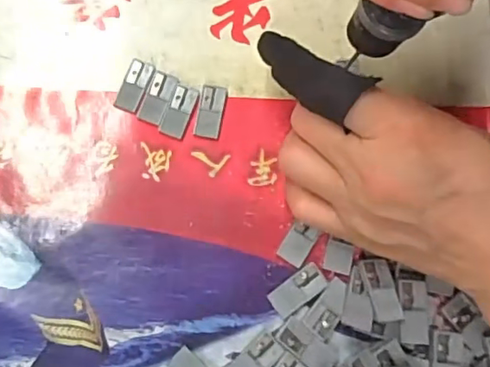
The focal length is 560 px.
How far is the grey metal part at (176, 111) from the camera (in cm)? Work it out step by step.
Edges: (189, 87), (169, 137)
True size ≈ 2.8 cm
Size in pixels = sqrt((189 - 169)^2 + (137 - 87)^2) = 54 px
Distance from the camera = focal length * true size / size in pixels = 560 * 2.8 / 54 = 29.0 cm
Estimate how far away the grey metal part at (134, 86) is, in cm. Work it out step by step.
Edges: (144, 62), (123, 111)
True size ≈ 2.8 cm
Size in pixels = sqrt((144 - 123)^2 + (111 - 62)^2) = 53 px
Distance from the camera = focal length * true size / size in pixels = 560 * 2.8 / 53 = 29.6 cm
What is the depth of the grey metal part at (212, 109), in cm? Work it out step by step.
Edges: (215, 86), (206, 138)
True size ≈ 2.8 cm
Size in pixels = sqrt((215 - 206)^2 + (138 - 86)^2) = 53 px
Distance from the camera = focal length * true size / size in pixels = 560 * 2.8 / 53 = 29.6 cm
